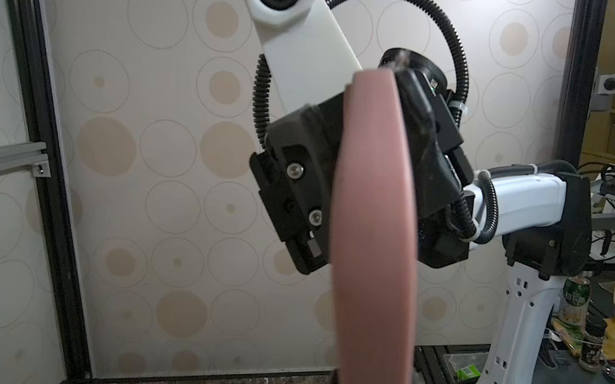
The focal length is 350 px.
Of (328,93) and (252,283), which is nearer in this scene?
(328,93)

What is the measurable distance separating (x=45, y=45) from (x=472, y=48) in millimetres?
781

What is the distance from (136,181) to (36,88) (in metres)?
0.212

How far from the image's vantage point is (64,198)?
766 millimetres

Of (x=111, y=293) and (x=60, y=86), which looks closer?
(x=60, y=86)

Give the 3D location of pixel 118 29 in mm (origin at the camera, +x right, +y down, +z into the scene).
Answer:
(-330, -274, 697)

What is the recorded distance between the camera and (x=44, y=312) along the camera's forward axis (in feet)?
2.531

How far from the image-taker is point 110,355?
0.851 metres

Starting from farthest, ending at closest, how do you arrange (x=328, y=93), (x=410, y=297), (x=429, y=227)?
1. (x=429, y=227)
2. (x=328, y=93)
3. (x=410, y=297)

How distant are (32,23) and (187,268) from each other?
48.5 centimetres

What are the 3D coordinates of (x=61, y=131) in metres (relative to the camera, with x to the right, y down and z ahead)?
(-0.447, -0.107, 0.748)

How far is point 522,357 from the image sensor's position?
41.5 centimetres

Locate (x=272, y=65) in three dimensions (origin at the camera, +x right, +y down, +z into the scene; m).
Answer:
(-0.015, -0.059, 0.178)

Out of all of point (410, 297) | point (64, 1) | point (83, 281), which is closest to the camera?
point (410, 297)

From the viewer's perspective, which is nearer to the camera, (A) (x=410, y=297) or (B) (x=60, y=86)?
(A) (x=410, y=297)

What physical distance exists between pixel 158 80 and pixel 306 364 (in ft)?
2.097

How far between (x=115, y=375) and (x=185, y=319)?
0.200m

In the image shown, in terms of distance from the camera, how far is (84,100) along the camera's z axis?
731 mm

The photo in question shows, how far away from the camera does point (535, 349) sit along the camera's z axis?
0.419 m

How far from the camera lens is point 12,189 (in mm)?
700

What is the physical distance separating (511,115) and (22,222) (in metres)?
0.938

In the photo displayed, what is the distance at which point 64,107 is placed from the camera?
73.7 cm

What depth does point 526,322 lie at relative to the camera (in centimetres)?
40.9
